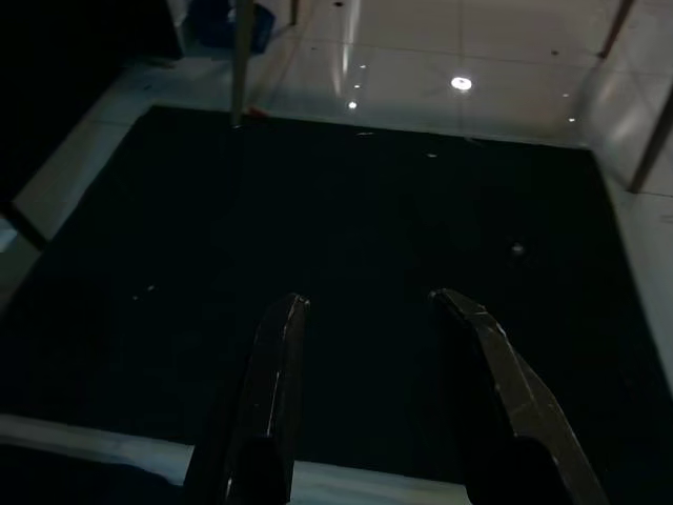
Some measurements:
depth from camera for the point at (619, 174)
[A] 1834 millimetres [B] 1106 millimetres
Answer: B
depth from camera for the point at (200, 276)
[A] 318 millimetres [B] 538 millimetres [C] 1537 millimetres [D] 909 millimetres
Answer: D
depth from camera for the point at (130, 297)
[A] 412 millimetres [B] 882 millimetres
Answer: B
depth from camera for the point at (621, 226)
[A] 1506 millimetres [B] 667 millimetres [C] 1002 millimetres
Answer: C
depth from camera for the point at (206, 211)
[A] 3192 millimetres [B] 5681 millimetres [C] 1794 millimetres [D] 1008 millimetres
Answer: D
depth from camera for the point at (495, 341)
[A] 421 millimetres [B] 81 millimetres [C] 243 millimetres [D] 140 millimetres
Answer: B
